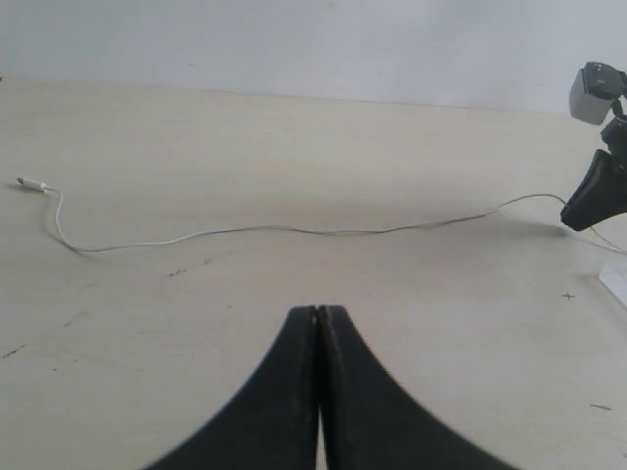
Relative to the camera, the spot at (31, 275) sits at a depth of 363 millimetres.
The range from the camera to the spot at (159, 177) is 487 millimetres.
Relative to the camera, the spot at (109, 242) sits at a depth of 402 millimetres.
The camera's distance to the spot at (71, 399) comes out to 288 millimetres.
Of the spot at (38, 137) and the spot at (198, 81), the shallower in depth is the spot at (38, 137).
Along the camera's viewing axis, the spot at (330, 96) is 702 millimetres out.
